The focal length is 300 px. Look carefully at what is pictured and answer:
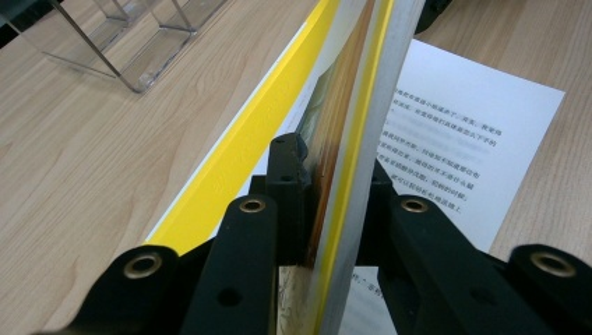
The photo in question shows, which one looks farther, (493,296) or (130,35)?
(130,35)

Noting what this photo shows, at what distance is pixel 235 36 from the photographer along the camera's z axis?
0.903 feet

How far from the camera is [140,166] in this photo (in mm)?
220

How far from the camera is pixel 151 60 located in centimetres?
28.3

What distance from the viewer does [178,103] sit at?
246mm

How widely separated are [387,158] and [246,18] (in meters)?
0.200

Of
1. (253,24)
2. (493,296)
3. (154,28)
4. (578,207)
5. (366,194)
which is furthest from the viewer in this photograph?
(154,28)

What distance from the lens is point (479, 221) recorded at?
0.494 ft

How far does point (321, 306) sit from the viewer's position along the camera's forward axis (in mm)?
72

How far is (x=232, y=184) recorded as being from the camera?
0.171 m

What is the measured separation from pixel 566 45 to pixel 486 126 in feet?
0.271

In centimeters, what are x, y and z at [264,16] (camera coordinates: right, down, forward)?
(-3.0, -14.2, 28.2)

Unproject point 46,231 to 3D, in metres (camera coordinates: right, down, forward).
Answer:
(-0.173, 0.044, 0.208)

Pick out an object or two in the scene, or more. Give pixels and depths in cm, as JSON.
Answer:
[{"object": "printed white page", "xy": [464, 131], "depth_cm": 17.7}, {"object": "organizer", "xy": [131, 42], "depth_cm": 30.9}]

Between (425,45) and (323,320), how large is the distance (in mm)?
210

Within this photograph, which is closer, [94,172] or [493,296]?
[493,296]

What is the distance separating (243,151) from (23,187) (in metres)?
0.198

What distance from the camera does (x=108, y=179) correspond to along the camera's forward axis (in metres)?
0.221
